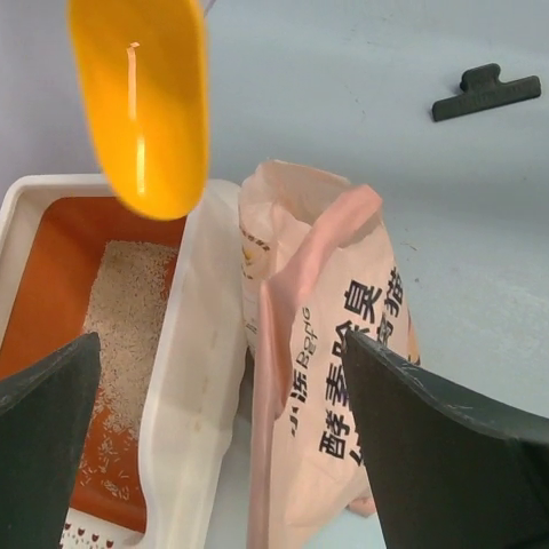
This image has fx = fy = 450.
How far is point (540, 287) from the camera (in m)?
0.406
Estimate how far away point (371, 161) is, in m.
0.503
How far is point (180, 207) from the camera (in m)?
0.238
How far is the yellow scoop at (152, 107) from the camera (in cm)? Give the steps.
Real span ≈ 5.8 cm
Edge pixels: (86, 110), (207, 106)
Span in pixels = √((207 - 86)² + (110 - 106)²) = 121 px
Distance from the camera = focal length × real span / span in pixels = 450 × 5.8 / 121 = 21.6 cm
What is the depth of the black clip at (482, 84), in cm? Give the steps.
Real span ≈ 4.4 cm
Edge pixels: (478, 67), (488, 107)
Span in pixels = √((488 - 478)² + (107 - 67)²) = 41 px
Distance from the camera = focal length × real span / span in pixels = 450 × 4.4 / 41 = 48.3 cm
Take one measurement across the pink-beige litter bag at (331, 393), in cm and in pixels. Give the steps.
Real span ≈ 20.4 cm
Edge pixels: (326, 172), (334, 516)
Span in pixels = √((334 - 326)² + (516 - 172)²) = 344 px
